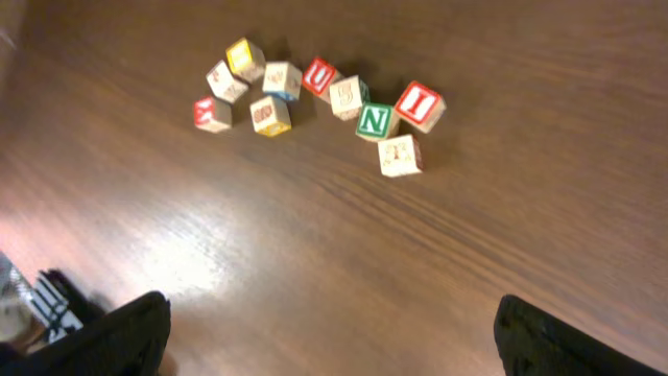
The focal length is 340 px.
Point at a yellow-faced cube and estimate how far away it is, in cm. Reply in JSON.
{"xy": [269, 115], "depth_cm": 35.5}
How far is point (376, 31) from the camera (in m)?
0.34
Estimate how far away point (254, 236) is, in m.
0.39
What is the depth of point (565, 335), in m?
0.07
